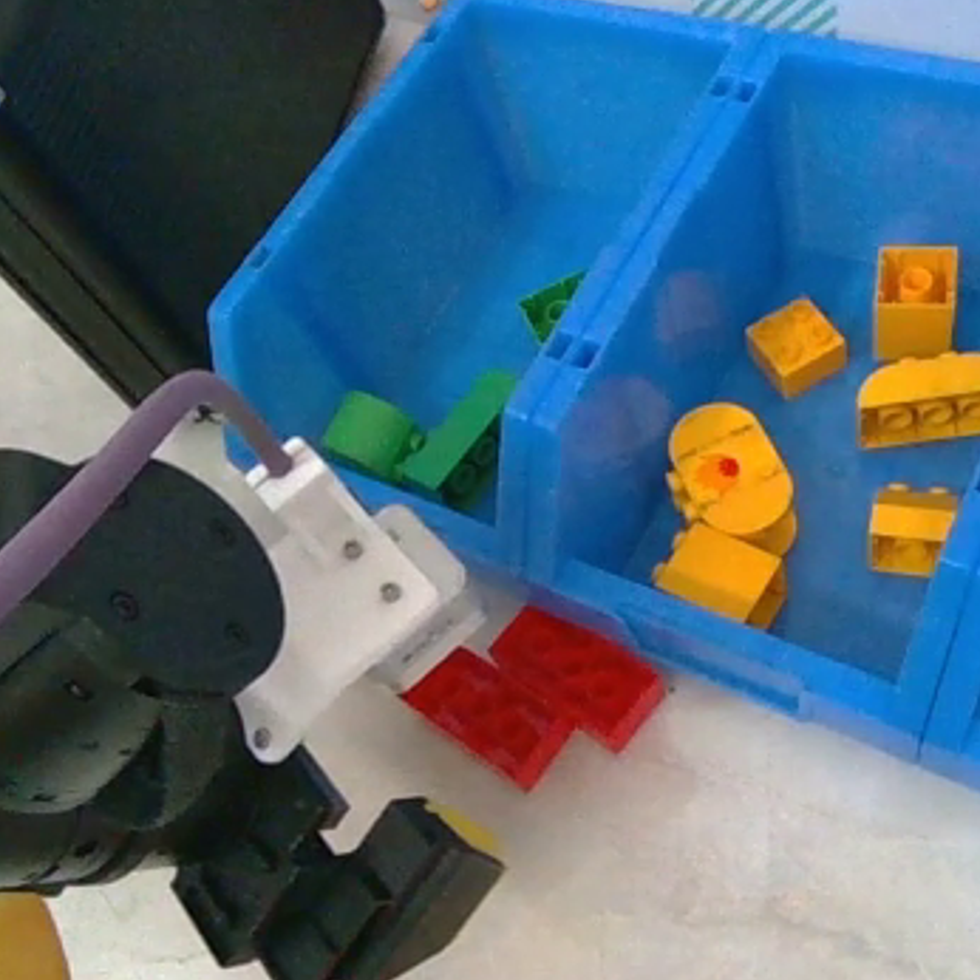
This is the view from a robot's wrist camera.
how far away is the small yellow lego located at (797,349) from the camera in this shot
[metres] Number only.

0.480

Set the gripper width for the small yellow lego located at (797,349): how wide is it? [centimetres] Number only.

3.5

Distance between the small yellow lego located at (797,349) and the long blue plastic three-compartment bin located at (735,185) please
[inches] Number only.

3.1

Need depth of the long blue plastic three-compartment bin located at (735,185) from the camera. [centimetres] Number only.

43.7

